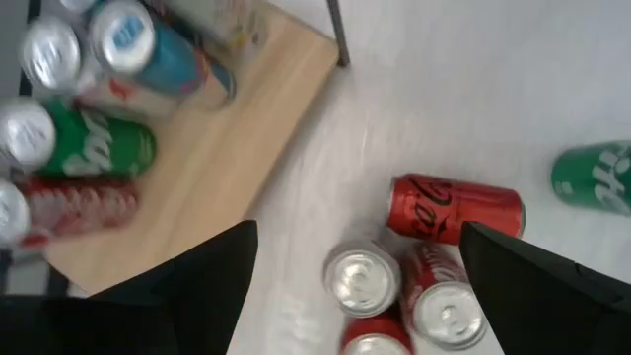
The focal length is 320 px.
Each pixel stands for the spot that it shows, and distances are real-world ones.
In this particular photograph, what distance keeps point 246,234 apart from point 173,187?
1.002 ft

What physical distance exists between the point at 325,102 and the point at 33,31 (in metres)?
0.267

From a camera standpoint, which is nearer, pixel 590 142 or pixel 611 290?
pixel 611 290

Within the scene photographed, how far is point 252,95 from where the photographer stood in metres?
0.346

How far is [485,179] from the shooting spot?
350 millimetres

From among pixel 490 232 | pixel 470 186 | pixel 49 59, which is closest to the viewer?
pixel 490 232

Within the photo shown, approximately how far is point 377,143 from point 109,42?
26.6 cm

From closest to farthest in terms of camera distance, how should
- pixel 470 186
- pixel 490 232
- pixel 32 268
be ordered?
pixel 490 232, pixel 470 186, pixel 32 268

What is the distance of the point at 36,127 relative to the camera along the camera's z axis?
24.9 centimetres

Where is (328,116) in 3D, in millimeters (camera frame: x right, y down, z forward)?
(12, -76, 378)

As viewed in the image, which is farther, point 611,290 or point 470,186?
point 470,186

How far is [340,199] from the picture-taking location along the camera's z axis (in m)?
0.377

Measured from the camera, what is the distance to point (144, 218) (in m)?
0.370

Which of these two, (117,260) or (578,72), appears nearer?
(578,72)

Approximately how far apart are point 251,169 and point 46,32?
0.656ft

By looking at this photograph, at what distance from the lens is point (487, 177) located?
349 millimetres

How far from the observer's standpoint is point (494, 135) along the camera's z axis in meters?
0.348

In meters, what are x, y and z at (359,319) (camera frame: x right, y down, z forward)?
(0.035, 0.118, 0.272)

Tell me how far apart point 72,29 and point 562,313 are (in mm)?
328

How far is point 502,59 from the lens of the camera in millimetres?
345

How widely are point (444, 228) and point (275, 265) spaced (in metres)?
0.203

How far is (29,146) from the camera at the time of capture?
0.821 feet

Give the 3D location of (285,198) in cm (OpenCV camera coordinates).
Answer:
(-4.0, 2.2, 38.8)
